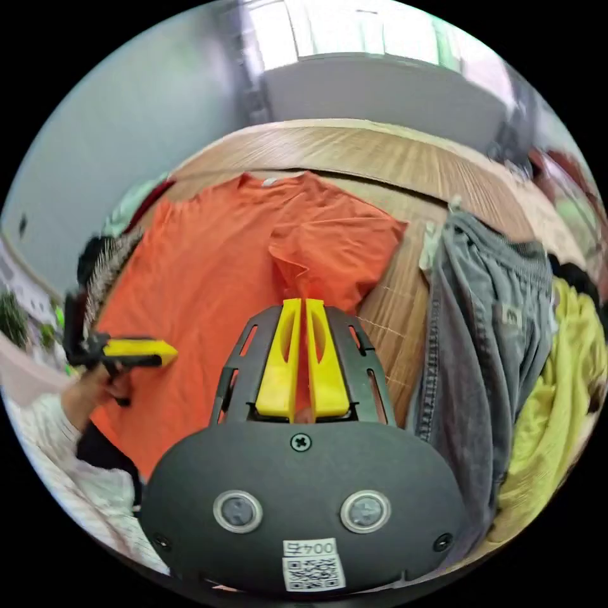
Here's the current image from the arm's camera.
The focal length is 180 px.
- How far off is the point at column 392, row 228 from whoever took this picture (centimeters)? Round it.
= 23
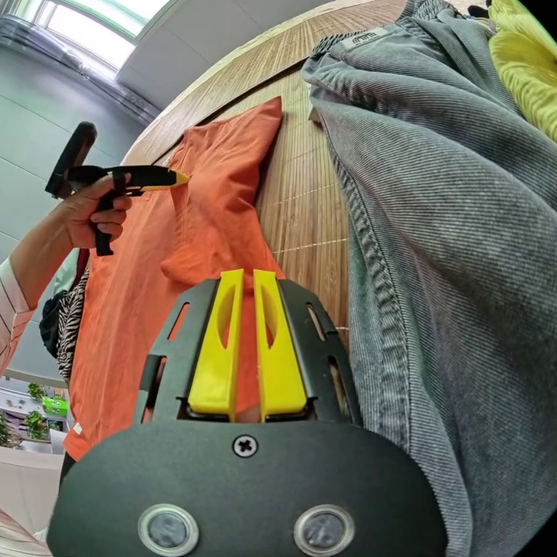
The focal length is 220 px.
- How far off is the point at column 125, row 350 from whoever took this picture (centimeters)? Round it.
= 25
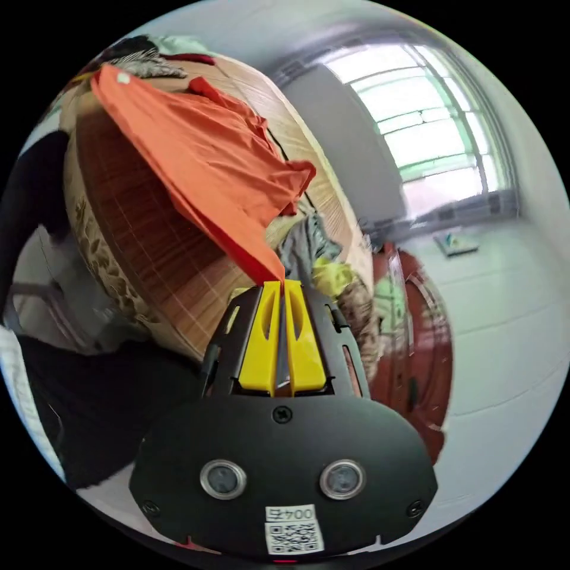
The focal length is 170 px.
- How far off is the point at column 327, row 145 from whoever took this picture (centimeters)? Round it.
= 148
